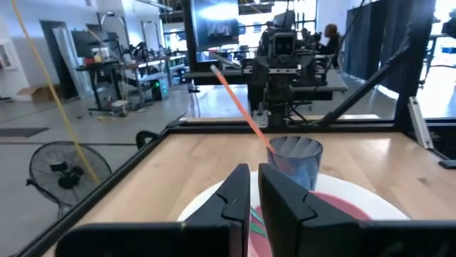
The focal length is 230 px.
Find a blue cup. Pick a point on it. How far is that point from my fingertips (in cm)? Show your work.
Where the fingertips would meet: pixel (251, 171), depth ~ 11.0 cm
Blue cup: pixel (295, 160), depth ~ 33.3 cm
Ahead = object depth - fingertip depth = 33.3 - 11.0 = 22.3 cm
Right of the fingertips ~ 8.4 cm
Down from the fingertips ~ 2.3 cm
Total distance = sqrt(ahead**2 + right**2 + down**2) = sqrt(22.3**2 + 8.4**2 + 2.3**2) = 23.9 cm
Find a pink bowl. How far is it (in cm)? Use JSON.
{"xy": [258, 243], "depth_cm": 25.9}
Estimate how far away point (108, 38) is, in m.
4.518
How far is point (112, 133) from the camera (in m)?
3.537
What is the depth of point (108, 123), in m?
3.989
